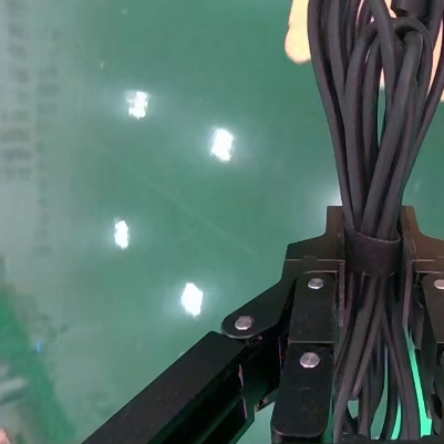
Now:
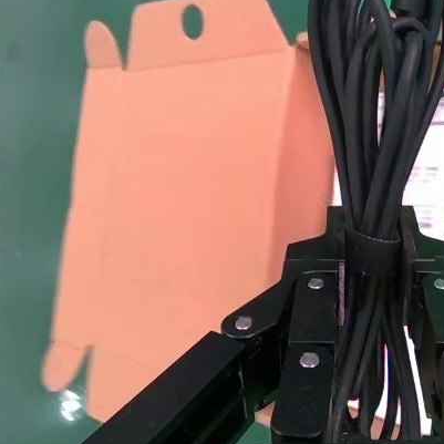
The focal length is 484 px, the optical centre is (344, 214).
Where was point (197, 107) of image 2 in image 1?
out of view
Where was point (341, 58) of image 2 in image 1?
moved
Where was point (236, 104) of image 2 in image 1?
out of view
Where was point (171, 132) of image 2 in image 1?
out of view
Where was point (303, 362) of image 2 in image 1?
on the gripper
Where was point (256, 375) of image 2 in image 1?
on the gripper
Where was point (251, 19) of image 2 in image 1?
out of view
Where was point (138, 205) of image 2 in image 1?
out of view
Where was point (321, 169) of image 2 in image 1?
out of view
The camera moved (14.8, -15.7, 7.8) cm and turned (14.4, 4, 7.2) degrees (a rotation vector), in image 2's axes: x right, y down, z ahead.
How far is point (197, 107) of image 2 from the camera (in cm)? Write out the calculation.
In image 1: out of view, so can't triangulate
Depth: about 34.5 cm
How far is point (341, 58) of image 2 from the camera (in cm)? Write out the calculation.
In image 1: it moved, so can't triangulate
Depth: about 13.8 cm
